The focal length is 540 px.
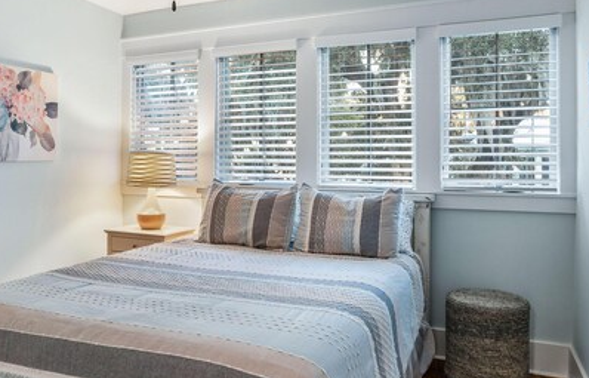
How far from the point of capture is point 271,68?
4209mm

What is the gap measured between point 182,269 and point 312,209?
3.37 ft

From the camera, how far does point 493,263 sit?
3.60m

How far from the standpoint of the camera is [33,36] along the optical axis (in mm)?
3792

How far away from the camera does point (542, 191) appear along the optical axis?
139 inches

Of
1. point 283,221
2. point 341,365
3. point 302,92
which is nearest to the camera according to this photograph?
point 341,365

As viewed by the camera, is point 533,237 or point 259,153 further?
point 259,153

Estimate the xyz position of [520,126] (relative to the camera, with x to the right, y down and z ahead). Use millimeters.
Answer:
(1402, -388, 3559)

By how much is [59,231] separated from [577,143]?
361cm

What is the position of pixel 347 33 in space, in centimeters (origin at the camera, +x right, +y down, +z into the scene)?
(37, -111, 395)

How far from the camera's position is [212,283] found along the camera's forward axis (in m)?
2.39

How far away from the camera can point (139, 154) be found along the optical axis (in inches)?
167

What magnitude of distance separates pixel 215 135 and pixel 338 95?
106cm

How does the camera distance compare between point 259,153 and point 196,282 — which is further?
point 259,153

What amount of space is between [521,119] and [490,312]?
1255mm

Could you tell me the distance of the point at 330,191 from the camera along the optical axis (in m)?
4.00

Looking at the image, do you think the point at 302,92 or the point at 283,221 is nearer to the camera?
the point at 283,221

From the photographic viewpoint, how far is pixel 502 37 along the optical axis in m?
3.60

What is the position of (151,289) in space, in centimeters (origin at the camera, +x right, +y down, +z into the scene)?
(-61, 43, 226)

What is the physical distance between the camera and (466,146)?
144 inches

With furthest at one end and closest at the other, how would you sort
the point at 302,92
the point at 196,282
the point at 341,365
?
the point at 302,92, the point at 196,282, the point at 341,365

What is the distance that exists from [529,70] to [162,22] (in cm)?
285

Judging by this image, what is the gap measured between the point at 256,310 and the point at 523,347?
185 centimetres
